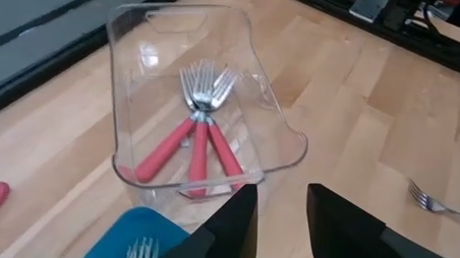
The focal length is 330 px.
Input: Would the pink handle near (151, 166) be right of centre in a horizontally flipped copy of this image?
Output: yes
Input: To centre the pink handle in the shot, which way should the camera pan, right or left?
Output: left
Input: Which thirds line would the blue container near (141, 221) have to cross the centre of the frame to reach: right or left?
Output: right
